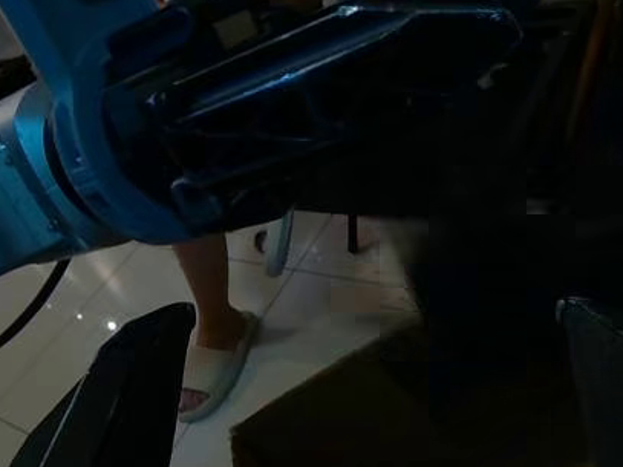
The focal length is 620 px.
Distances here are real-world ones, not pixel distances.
If I drew a straight line from the spot at <97, 400> to the spot at <585, 326>, how long would it be? No need to be exact.
=> 7 cm
Does the spot at <97, 400> sit beyond the 6 cm mark from the camera? Write 1 for yes and 0 for no.
=> 1
Give me the range from the camera to the spot at <40, 257>. No need to be exact.
=> 19 cm
Is the distance from the camera to the spot at <620, 346> greater than the distance to the spot at <242, 92>? Write 1 for yes and 0 for no.
=> 0
